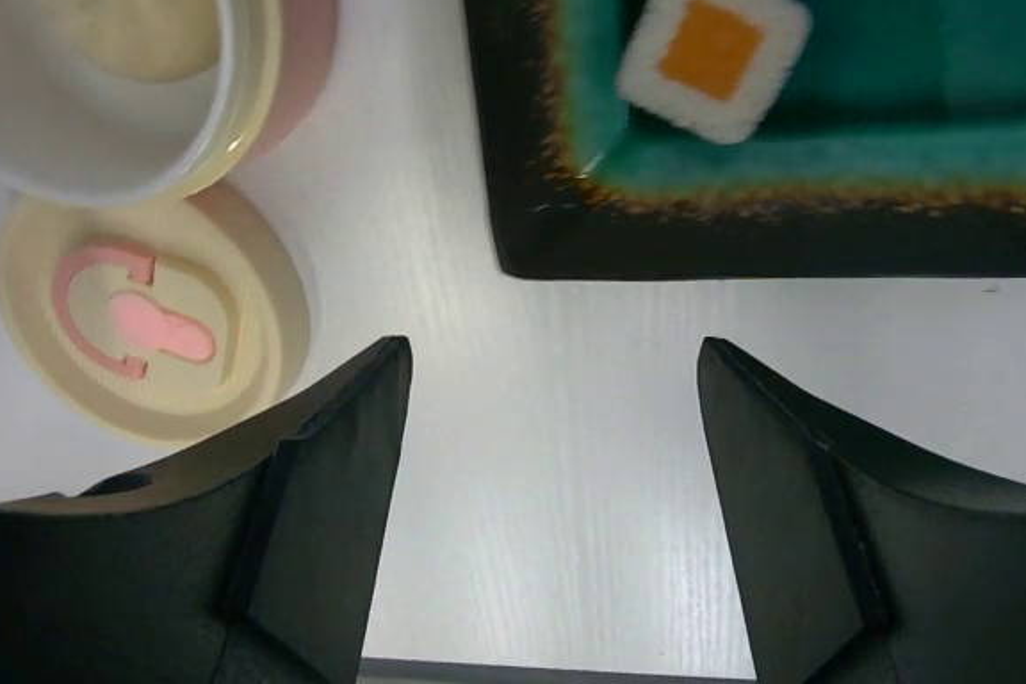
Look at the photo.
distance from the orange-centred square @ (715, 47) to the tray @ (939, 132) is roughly 7.3 centimeters
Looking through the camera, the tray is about 19.6 centimeters away.
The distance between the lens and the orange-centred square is 17.8 centimeters.
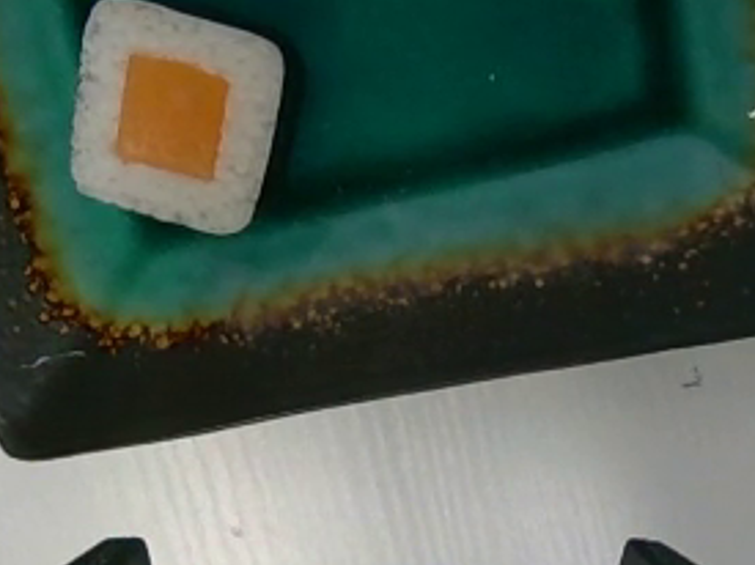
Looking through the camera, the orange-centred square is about 20.9 centimeters away.
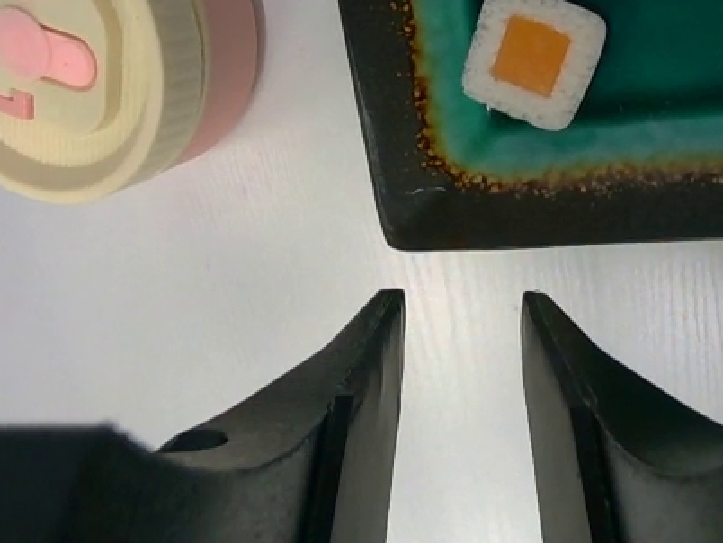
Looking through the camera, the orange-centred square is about 22.3 centimeters away.
